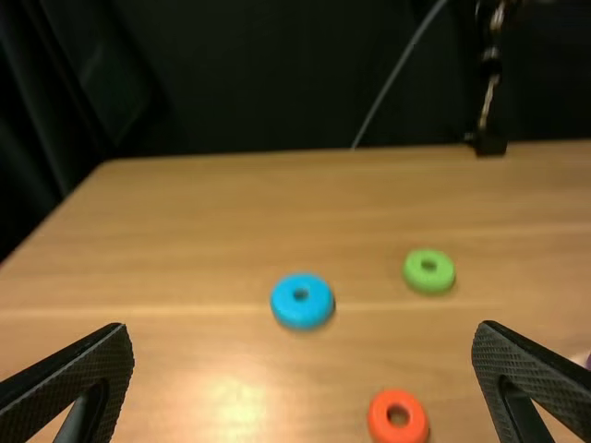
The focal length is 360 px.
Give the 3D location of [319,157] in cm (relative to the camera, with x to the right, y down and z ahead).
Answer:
(3.6, -10.9, 62.9)

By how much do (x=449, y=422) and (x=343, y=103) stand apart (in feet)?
1.789

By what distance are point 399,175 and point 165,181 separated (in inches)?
14.88

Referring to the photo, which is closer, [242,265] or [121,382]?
[121,382]

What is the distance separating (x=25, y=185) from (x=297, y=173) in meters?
0.510

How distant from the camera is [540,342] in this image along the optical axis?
0.320 m

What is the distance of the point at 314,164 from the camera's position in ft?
2.007

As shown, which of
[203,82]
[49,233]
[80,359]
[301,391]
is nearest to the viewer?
[80,359]

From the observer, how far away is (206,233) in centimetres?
47.7

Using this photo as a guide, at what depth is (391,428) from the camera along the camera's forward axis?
0.827ft

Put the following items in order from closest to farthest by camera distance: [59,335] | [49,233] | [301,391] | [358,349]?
[301,391], [358,349], [59,335], [49,233]

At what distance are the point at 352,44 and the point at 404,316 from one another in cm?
47.6

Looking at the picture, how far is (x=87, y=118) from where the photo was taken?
66.2cm

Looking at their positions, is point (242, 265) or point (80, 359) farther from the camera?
point (242, 265)

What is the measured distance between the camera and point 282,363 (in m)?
0.321

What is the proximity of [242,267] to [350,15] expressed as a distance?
45.5cm

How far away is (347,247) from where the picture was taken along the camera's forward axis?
1.440 feet

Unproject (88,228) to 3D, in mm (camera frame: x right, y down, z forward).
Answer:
(-295, 12, 503)

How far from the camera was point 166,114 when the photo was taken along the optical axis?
68.7 cm

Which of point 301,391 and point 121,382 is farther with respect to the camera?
point 301,391

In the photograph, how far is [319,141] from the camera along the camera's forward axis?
0.711 metres

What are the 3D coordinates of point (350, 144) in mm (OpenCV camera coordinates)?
(102, -149, 713)

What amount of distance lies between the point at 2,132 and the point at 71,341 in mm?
457
